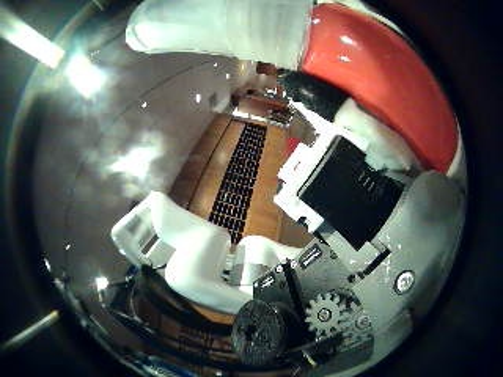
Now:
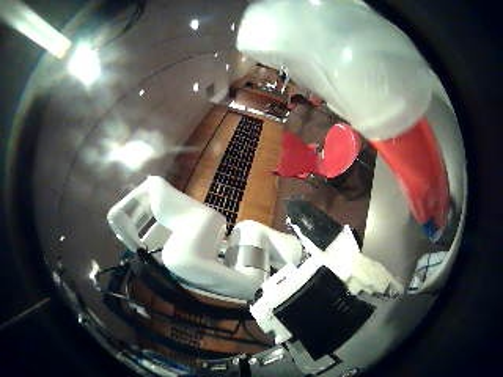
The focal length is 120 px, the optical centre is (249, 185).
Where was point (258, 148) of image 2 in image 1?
[263, 154]
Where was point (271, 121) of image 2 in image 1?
[274, 127]
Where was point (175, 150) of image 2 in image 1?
[180, 159]
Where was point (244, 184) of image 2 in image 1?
[250, 192]
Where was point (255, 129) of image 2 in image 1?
[259, 136]
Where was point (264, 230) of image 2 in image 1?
[270, 244]
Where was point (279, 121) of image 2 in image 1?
[282, 126]
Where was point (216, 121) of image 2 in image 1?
[219, 130]
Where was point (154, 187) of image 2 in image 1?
[156, 204]
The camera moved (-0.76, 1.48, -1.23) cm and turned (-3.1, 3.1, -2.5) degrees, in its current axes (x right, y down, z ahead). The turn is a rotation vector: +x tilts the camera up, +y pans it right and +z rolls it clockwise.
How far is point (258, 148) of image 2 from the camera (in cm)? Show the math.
Match in image 1: (263, 154)
Lens distortion: small
Without the rotation = (263, 154) rotated by (3.1, -3.1, 2.5) degrees = (258, 148)
Disparity in x = 258 − 258 = 0 px, too small to triangulate
Depth ≈ 347.0 cm
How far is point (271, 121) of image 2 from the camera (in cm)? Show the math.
Match in image 1: (274, 127)
Lens distortion: too large to triangulate
Depth ≈ 399.7 cm
